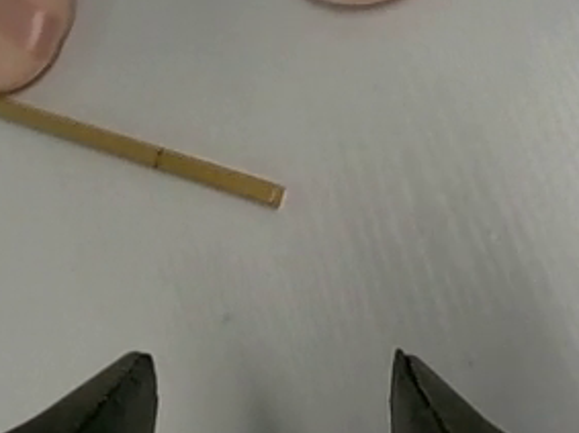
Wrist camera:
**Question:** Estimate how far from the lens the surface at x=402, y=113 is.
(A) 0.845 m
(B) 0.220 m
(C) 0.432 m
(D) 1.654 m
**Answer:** B

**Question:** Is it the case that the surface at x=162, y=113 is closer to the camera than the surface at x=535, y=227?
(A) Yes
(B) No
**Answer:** B

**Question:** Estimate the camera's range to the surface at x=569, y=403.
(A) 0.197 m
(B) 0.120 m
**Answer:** A

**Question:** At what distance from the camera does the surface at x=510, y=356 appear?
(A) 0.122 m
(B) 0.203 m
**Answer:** B

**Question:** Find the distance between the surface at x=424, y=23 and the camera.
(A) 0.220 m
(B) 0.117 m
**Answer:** A

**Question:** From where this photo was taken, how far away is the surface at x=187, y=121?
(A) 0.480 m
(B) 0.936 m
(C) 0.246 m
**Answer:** C

